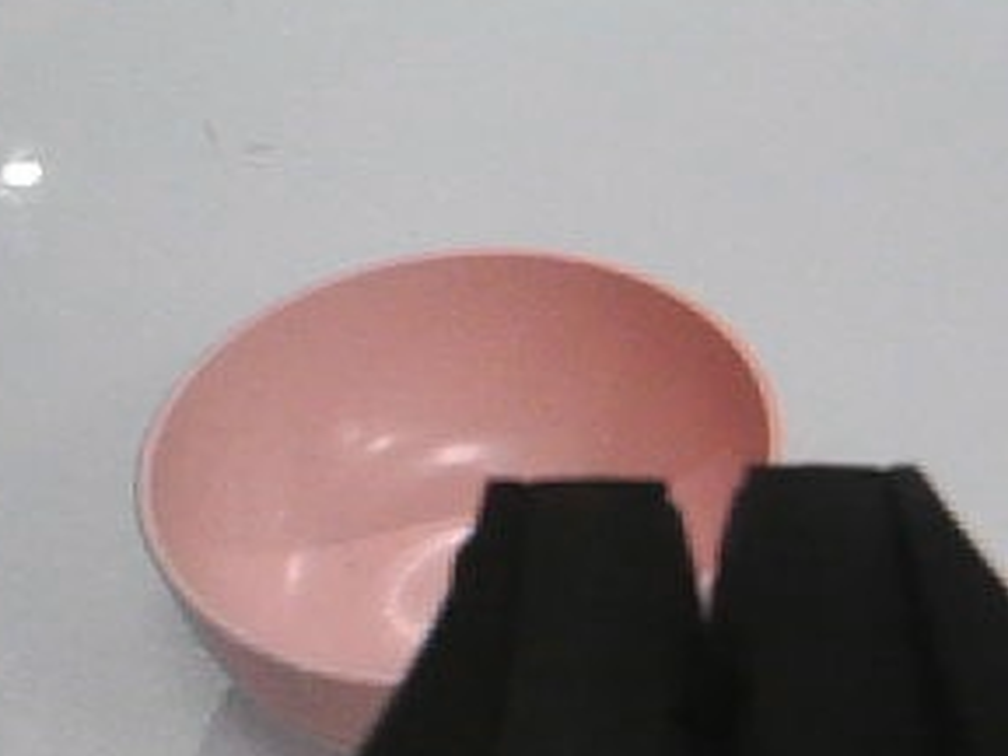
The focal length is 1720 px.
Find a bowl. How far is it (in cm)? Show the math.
Pixel: (313, 470)
Endpoints: (177, 590), (723, 328)
Size in the image = √((723 - 177)² + (590 - 328)²) = 606 px
Actual size ≈ 13.3 cm
Distance from the camera = focal length × actual size / size in the image = 1720 × 13.3 / 606 = 37.7 cm
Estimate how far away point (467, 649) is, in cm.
9.7
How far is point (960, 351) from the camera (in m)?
0.487
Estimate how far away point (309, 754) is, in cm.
36.8
